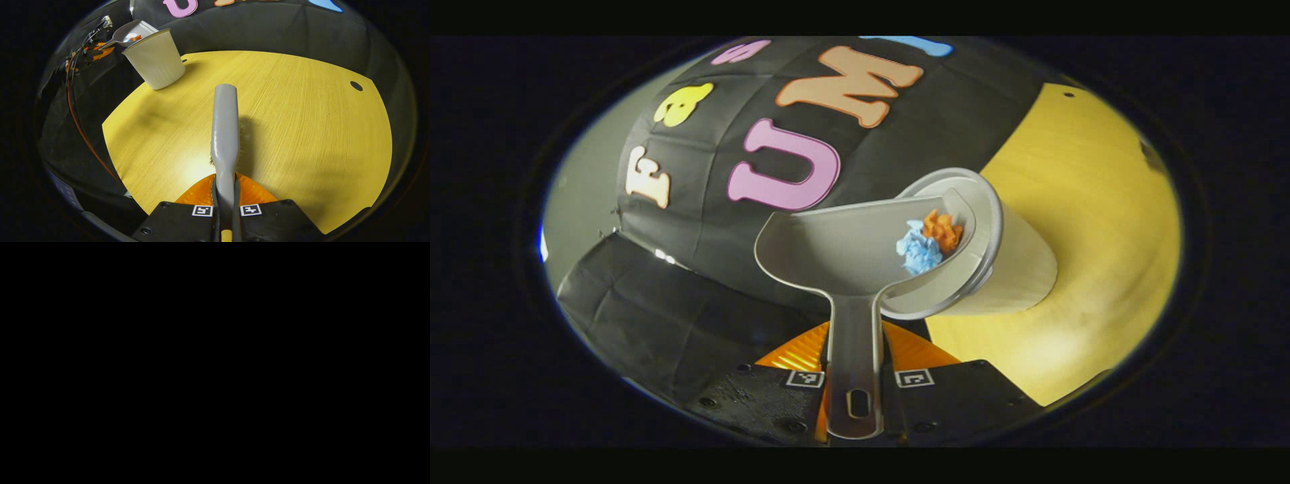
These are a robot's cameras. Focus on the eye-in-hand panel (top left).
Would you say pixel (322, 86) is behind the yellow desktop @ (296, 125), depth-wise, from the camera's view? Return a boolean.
True
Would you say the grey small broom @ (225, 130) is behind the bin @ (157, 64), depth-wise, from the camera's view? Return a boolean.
False
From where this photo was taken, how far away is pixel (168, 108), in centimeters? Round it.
27
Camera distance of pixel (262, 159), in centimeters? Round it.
15
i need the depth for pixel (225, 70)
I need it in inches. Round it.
12
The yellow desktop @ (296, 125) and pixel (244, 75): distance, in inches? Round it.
7
